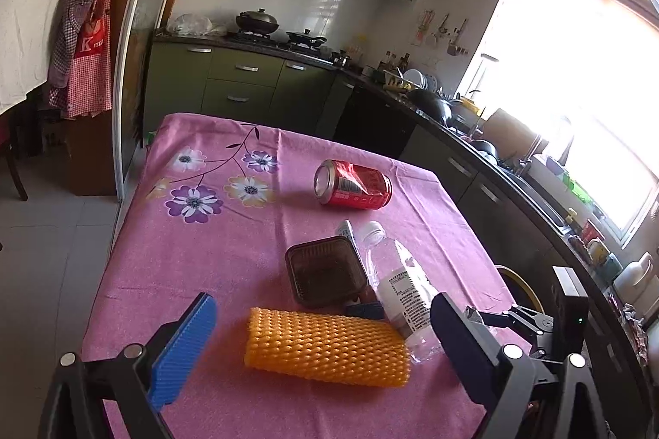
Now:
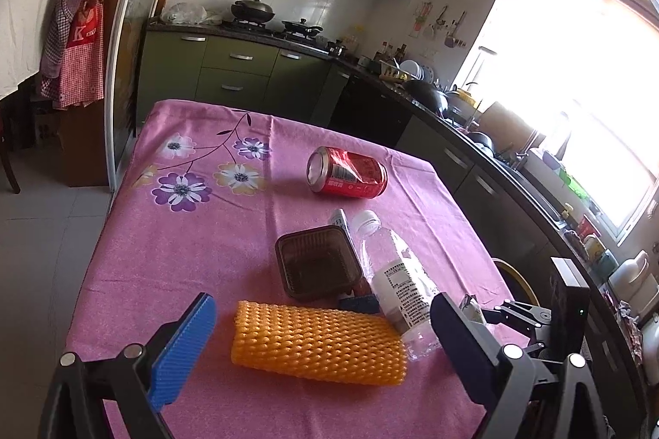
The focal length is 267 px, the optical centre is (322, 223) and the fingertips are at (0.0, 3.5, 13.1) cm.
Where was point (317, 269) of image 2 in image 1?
[325, 278]
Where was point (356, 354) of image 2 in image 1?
[362, 357]
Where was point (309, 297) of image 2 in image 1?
[317, 304]
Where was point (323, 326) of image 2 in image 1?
[331, 331]
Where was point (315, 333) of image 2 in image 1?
[324, 337]
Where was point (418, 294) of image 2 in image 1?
[421, 300]
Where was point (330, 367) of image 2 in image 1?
[338, 369]
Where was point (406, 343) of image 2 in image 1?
[409, 347]
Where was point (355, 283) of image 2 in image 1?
[361, 290]
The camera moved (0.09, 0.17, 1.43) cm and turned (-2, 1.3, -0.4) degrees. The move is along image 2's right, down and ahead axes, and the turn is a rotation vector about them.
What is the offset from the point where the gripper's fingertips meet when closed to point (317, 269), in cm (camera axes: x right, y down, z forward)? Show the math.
In image 1: (325, 278)
Lens distortion: small
With the camera's turn undone = (325, 278) rotated by (2, -1.3, 0.4) degrees = (319, 268)
Parallax in x = 319 - 317 = 2 px, too small to triangulate
Depth by eye ≈ 23.4 cm
Right of the camera = (x - centre x) * depth / focal length = (317 - 322) * 23.4 / 267 = -0.4 cm
Down from the camera = (y - centre y) * depth / focal length = (269 - 223) * 23.4 / 267 = 4.0 cm
Offset = (right, down, depth) - fingertips = (-0.4, 4.0, 23.4) - (0.0, 3.5, 13.1) = (-0.4, 0.5, 10.3) cm
Would the fingertips close on that exact spot? no
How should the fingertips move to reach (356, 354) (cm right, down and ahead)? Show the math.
In image 1: (362, 357)
Lens distortion: too large to triangulate
Depth by eye ≈ 18.2 cm
Right of the camera ≈ 2.5 cm
Down from the camera ≈ 9.9 cm
Offset = (right, down, depth) - fingertips = (2.5, 9.9, 18.2) - (0.0, 3.5, 13.1) = (2.5, 6.4, 5.1) cm
Would the fingertips close on that exact spot? no
